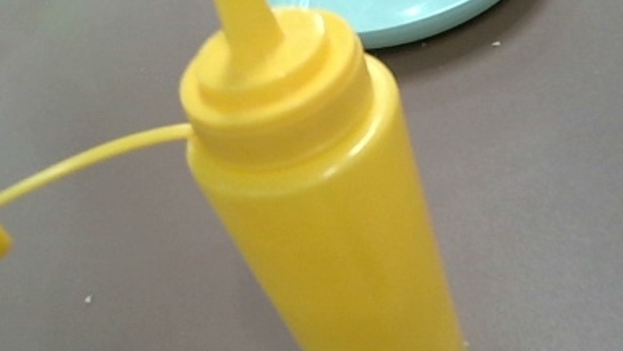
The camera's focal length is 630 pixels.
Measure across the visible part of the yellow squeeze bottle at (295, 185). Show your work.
Physical size: about 4.2 cm
Edges: (215, 207), (413, 155)
Apparent size = sqrt((413 - 215)^2 + (207 - 155)^2) = 205 px
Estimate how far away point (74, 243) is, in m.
0.345
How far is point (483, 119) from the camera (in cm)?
30.9
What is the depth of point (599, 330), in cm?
21.5
